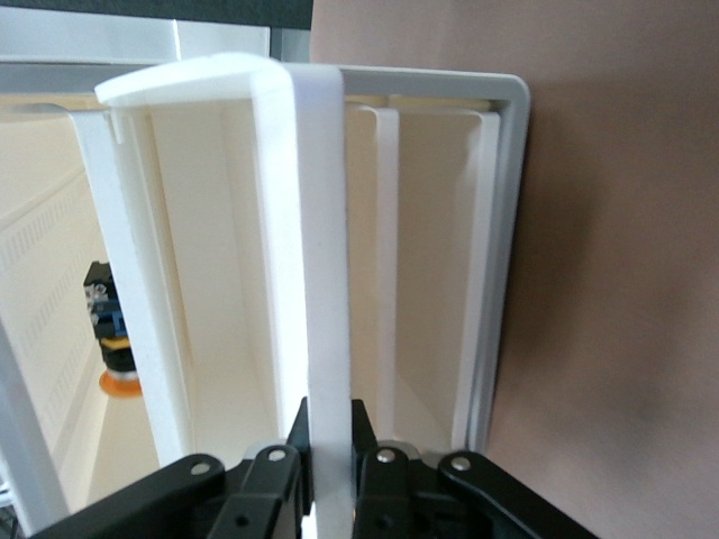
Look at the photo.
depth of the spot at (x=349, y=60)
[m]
Approximately 0.506 metres.

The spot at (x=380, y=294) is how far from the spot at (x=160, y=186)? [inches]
My estimate is 6.5 inches.

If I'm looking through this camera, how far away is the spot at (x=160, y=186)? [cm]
I'd estimate 28.9 centimetres.

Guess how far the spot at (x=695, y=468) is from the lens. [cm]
It's about 19.1 centimetres away.

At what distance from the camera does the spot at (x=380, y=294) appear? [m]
0.257 metres.

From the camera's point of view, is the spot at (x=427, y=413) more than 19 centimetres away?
Yep.

